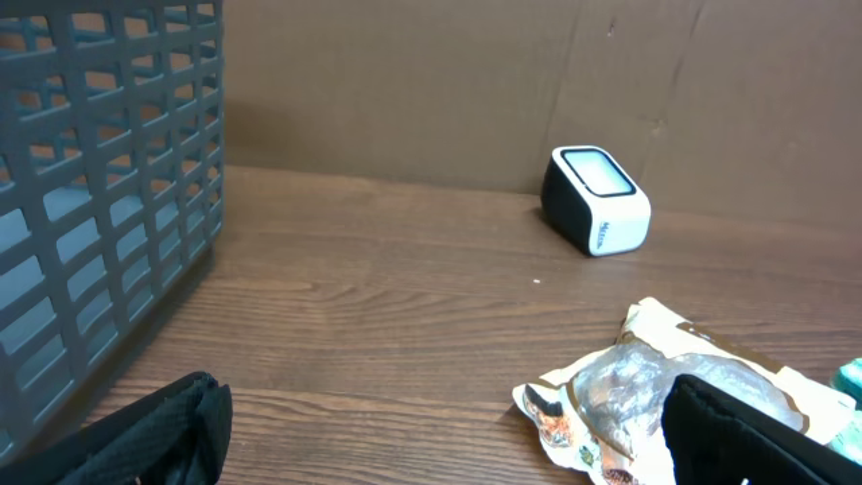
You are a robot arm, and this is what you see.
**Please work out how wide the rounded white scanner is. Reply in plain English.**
Around 0.141 m, I'd say.

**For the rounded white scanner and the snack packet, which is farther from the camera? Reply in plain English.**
It's the rounded white scanner.

